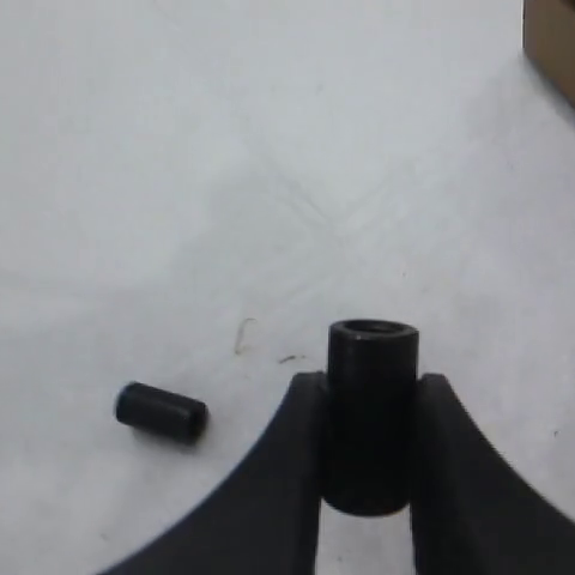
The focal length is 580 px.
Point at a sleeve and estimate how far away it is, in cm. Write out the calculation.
Location: (370, 430)
Endpoints: (363, 516), (375, 320)
Span in the image = sqrt((375 - 363)**2 + (516 - 320)**2) = 196 px
True span ~ 3.8 cm
Depth = focal length * true span / span in the image = 580 * 3.8 / 196 = 11.2 cm
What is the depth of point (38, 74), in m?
0.30
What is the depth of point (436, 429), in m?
0.09
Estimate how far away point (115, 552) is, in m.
0.23
